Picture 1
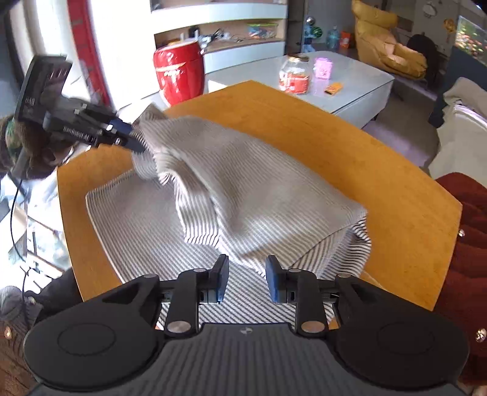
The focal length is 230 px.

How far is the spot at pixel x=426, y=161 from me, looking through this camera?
46.3 inches

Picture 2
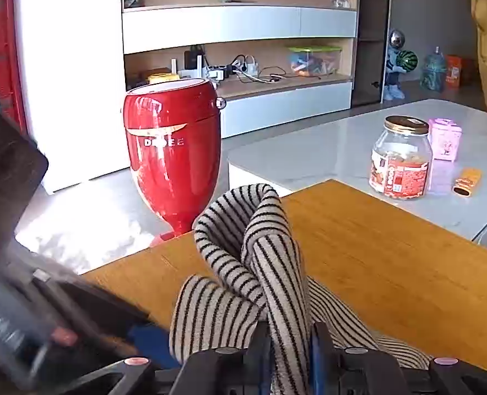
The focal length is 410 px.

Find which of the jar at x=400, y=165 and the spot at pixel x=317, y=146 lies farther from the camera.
The spot at pixel x=317, y=146

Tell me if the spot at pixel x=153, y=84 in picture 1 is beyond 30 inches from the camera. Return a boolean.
True

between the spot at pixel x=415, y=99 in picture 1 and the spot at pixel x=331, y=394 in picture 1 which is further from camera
The spot at pixel x=415, y=99 in picture 1

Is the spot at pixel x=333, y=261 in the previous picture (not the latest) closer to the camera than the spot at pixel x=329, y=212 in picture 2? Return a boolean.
True

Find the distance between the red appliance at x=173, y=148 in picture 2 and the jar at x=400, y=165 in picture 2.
21.4 inches

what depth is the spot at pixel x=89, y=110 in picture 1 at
9.5 inches

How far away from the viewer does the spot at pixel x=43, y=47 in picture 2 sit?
62.1 inches

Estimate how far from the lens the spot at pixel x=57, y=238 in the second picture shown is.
56.7 inches

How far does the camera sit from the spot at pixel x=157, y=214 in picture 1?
10.7 inches

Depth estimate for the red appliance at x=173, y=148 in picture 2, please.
39.4 inches

